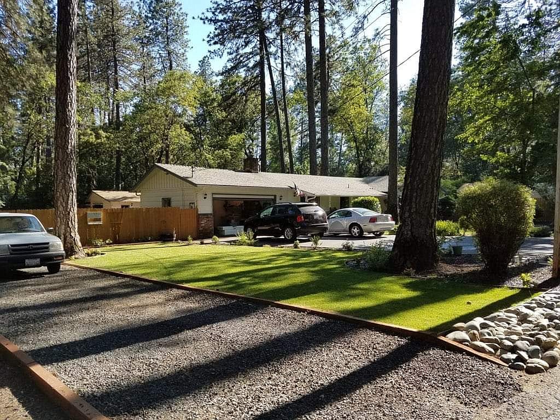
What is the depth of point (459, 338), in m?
4.02
